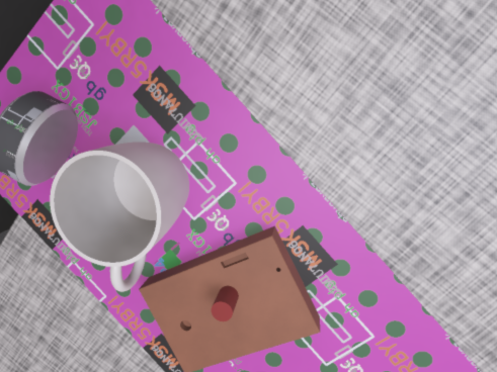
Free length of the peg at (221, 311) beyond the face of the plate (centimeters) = 3
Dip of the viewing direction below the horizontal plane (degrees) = 74
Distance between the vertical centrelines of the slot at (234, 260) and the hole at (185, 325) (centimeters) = 9
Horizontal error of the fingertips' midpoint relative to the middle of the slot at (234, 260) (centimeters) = 8
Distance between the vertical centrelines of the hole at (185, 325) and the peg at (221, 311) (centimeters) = 6
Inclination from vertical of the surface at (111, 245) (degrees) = 1
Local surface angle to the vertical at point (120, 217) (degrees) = 7
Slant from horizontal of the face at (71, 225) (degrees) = 90
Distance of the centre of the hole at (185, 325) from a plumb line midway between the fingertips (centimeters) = 17
